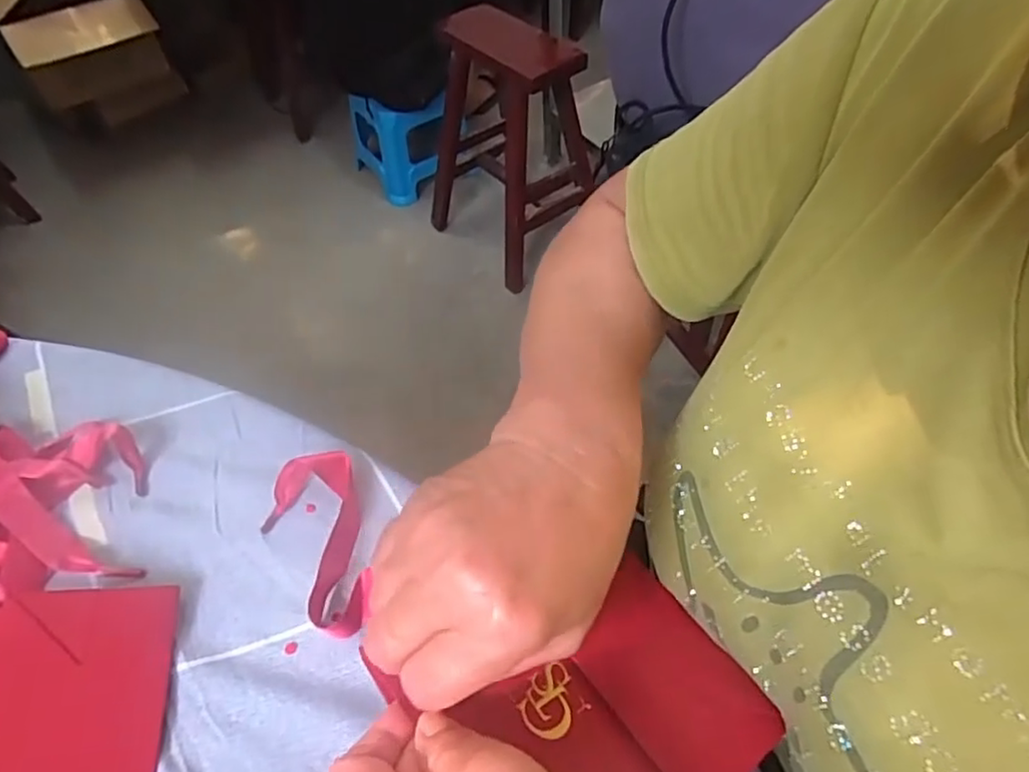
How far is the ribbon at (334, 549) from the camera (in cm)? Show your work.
Endpoints: (314, 454), (336, 637)
Physical span ≈ 9.5 cm
Span in the image = √((336 - 314)² + (637 - 454)²) = 184 px
Focal length ≈ 630 px
Depth = focal length · physical span / span in the image = 630 · 9.5 / 184 = 32.5 cm
